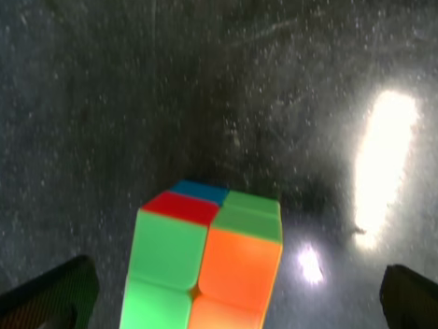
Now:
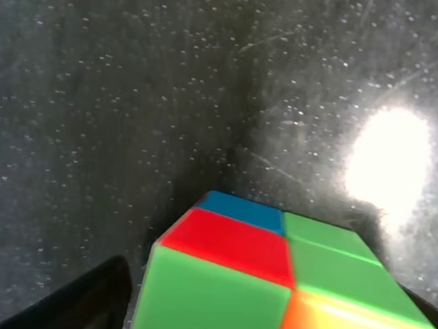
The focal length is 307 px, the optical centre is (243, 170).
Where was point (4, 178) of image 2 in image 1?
[42, 183]
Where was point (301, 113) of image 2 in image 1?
[234, 125]
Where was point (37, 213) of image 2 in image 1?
[67, 205]
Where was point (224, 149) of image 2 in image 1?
[187, 152]
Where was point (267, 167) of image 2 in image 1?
[216, 163]
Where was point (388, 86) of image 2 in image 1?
[290, 103]
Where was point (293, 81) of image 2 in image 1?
[227, 104]
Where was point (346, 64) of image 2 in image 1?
[260, 90]
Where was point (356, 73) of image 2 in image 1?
[268, 95]
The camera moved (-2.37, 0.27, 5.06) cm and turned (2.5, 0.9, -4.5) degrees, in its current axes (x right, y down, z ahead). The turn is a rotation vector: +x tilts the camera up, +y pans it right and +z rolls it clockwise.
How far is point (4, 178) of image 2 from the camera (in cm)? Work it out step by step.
In image 1: (42, 183)
Lens distortion: small
Without the rotation = (42, 183) rotated by (-2.5, -0.9, 4.5) degrees = (34, 180)
Shift in x = 34 - 4 = 30 px
Pixels from centre = 34 - 243 = -209 px
Depth = (focal length × move right - pixels from centre × move ahead) / shift = (307 × (-2.37) - (-209) × 5.06) / 30 = (-727.59 - (-1057.54)) / 30 = 329.95 / 30 = 11.0 cm
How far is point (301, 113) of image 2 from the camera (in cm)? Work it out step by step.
In image 1: (234, 125)
Lens distortion: small
Without the rotation = (234, 125) rotated by (-2.5, -0.9, 4.5) degrees = (232, 138)
Shift in x = 232 - 301 = -69 px
Pixels from centre = 232 - 243 = -11 px
Depth = (focal length × move right - pixels from centre × move ahead) / shift = (307 × (-2.37) - (-11) × 5.06) / (-69) = (-727.59 - (-55.66)) / (-69) = -671.93 / (-69) = 9.7 cm
